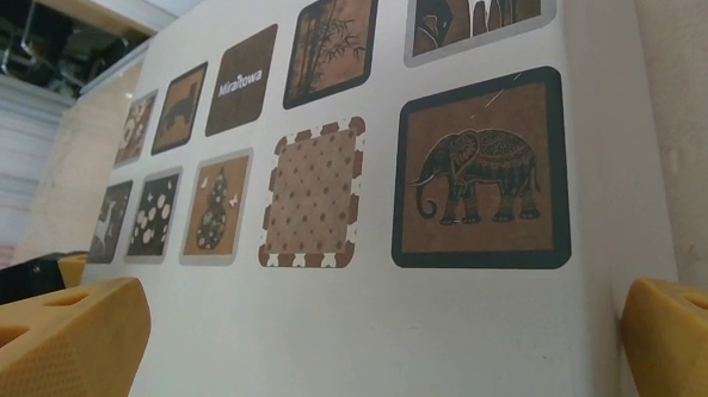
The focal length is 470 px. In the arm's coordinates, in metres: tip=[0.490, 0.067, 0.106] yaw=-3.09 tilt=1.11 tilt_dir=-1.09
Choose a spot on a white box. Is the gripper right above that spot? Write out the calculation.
White box: pixel (358, 349)
Going straight down, the gripper lands at: (409, 305)
Offset right in the image: about -0.016 m
Offset up in the image: about -0.008 m
Image right, in the arm's axes = (cos(yaw), sin(yaw)) = (cos(-3.09), sin(-3.09)) = (-0.999, -0.052)
Image up, in the arm's axes = (-sin(yaw), cos(yaw)) = (0.052, -0.999)
Move = offset right * image right + offset up * image up = -0.016 * (-0.999, -0.052) + (-0.008) * (0.052, -0.999) = (0.016, 0.009) m
New position = tip + move = (0.490, 0.067) + (0.016, 0.009) = (0.506, 0.076) m
Distance to move = sqrt(0.016^2 + 0.009^2) = 0.018 m
Lined up (within 0.02 m)? 0.018 < 0.02, so yes
